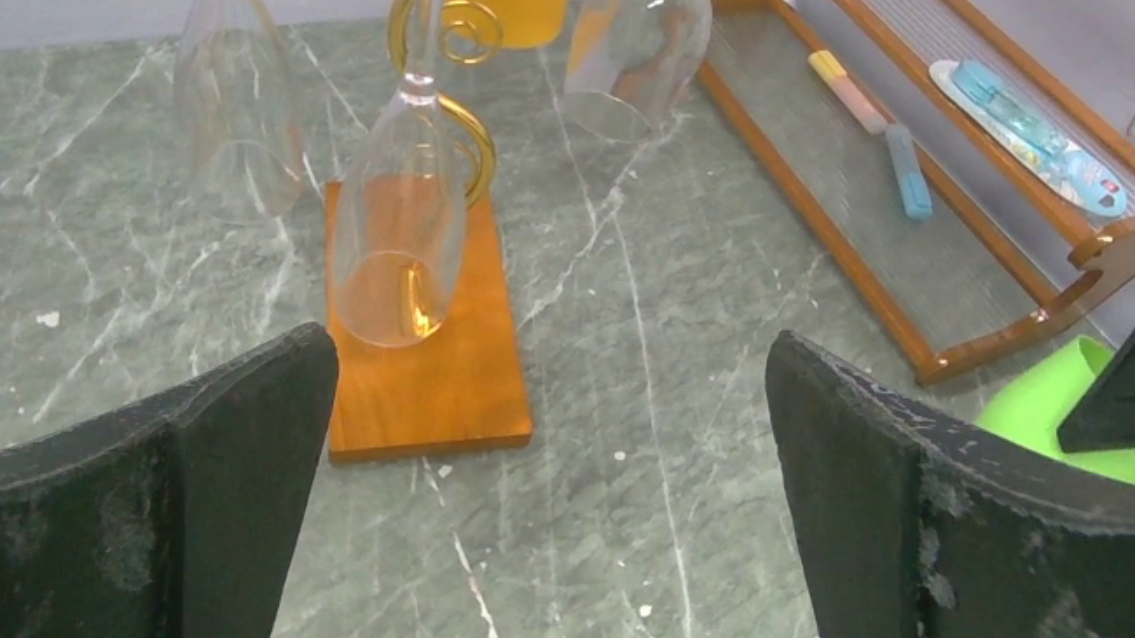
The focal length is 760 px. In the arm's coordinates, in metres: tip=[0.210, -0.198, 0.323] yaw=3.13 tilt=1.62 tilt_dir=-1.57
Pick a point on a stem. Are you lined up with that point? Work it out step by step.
Stem: pixel (419, 88)
Going straight down, the gripper lands: below the image
Error right in the image: about -0.040 m
Error up in the image: about 0.127 m
Image right, in the arm's axes = (cos(yaw), sin(yaw)) = (cos(3.13), sin(3.13)) = (-1.000, 0.012)
Image up, in the arm's axes = (-sin(yaw), cos(yaw)) = (-0.012, -1.000)
Move = error right * image right + error up * image up = -0.040 * (-1.000, 0.012) + 0.127 * (-0.012, -1.000) = (0.038, -0.127) m
Goal = tip + move = (0.210, -0.198) + (0.038, -0.127) = (0.248, -0.325) m
Distance to move = sqrt(0.038^2 + (-0.127)^2) = 0.133 m
Lined up (within 0.02 m)? 0.133 >= 0.02, so no
